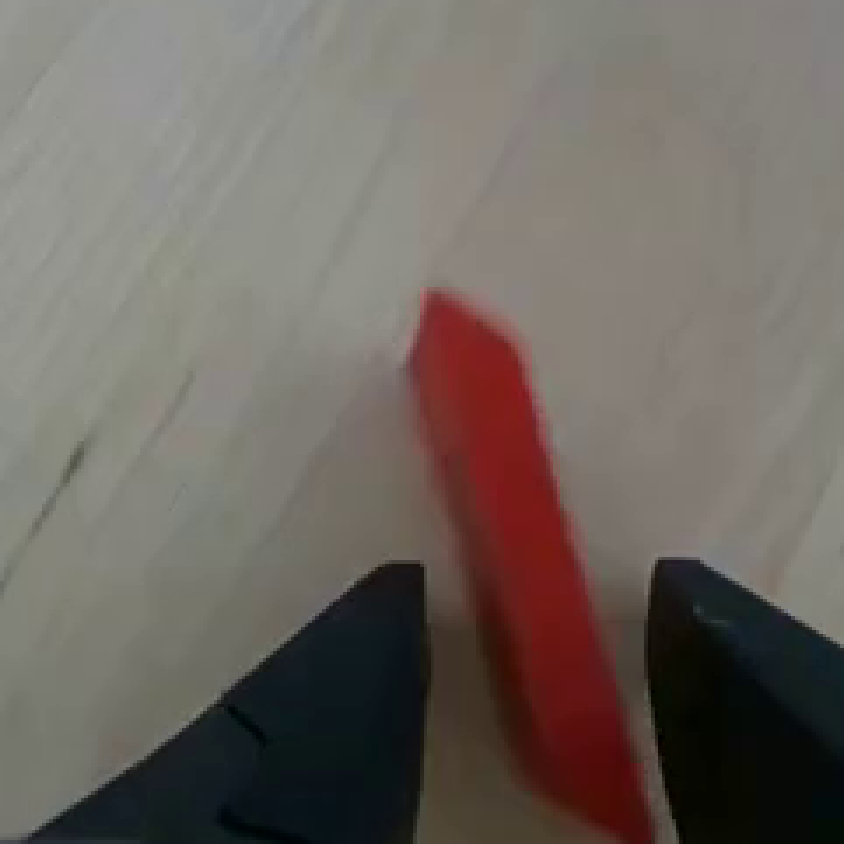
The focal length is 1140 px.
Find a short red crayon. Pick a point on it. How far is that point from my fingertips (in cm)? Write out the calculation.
Where the fingertips would meet: pixel (536, 623), depth ≈ 11.0 cm
Short red crayon: pixel (523, 572), depth ≈ 9.7 cm
Ahead = object depth - fingertip depth = 9.7 - 11.0 = -1.3 cm
Right of the fingertips ≈ -0.2 cm
Down from the fingertips ≈ -0.6 cm
Total distance = sqrt(ahead^2 + right^2 + down^2) = sqrt((-1.3)^2 + (-0.2)^2 + (-0.6)^2) = 1.4 cm
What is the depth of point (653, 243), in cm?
12.0
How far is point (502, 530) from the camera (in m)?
0.098
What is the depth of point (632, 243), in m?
0.119
